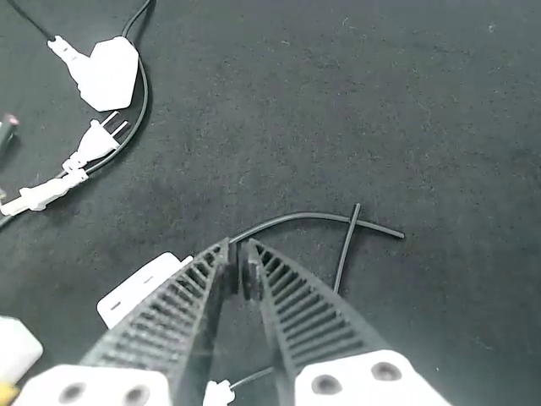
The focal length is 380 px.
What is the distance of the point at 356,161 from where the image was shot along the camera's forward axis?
24.1cm

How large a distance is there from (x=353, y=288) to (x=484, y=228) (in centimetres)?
8.2

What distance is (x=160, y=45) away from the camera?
294 mm

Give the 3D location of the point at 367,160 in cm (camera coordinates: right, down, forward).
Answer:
(6.4, -2.4, 24.1)

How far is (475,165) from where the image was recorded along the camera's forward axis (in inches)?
9.12

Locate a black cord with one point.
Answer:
[292,216]

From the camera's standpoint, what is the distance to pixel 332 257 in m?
0.222

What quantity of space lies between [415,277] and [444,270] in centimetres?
1.6

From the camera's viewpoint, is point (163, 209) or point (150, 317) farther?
point (163, 209)

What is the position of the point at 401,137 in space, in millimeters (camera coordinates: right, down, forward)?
(86, -38, 244)

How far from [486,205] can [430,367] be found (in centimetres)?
9.6

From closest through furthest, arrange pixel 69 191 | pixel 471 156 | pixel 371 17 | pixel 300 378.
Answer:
pixel 300 378, pixel 471 156, pixel 69 191, pixel 371 17

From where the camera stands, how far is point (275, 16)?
0.292 meters

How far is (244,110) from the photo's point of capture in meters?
0.265

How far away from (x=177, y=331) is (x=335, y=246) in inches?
5.79

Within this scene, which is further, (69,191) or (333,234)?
(69,191)

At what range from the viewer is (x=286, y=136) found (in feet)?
0.831

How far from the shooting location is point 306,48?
277mm
